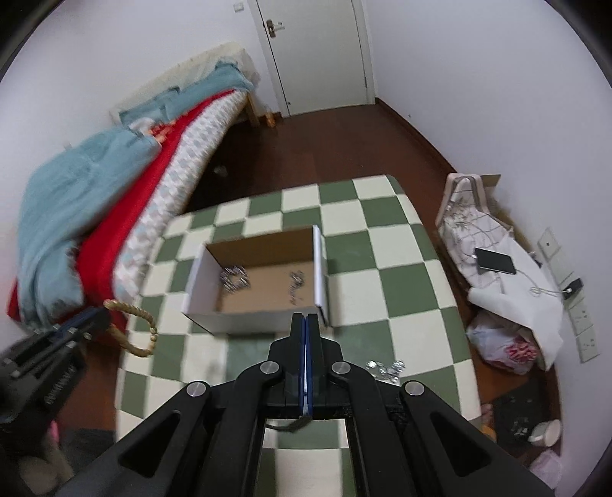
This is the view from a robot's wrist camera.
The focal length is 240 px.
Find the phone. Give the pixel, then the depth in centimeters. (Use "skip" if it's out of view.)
(495, 260), 53.1 centimeters
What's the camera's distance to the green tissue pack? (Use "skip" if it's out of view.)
skip
